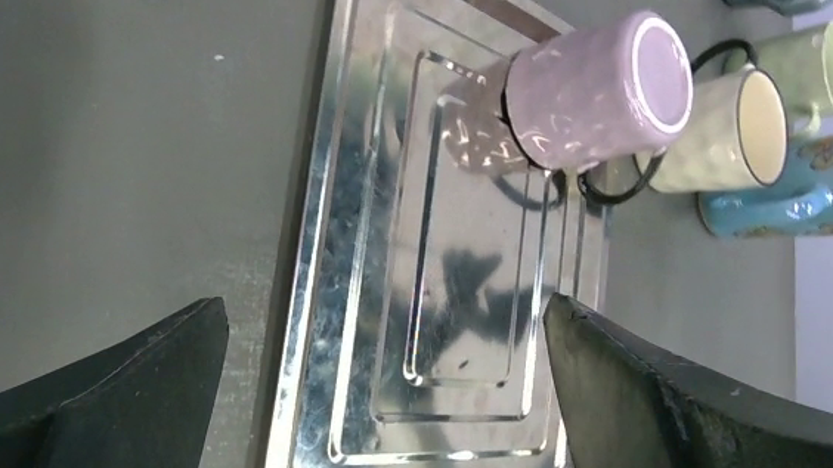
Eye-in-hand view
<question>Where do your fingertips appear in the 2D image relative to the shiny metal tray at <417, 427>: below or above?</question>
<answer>above</answer>
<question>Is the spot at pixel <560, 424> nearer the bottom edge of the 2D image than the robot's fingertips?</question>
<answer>yes</answer>
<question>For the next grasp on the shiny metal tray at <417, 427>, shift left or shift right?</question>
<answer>right</answer>
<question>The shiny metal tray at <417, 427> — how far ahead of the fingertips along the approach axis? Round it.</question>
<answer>2 inches</answer>
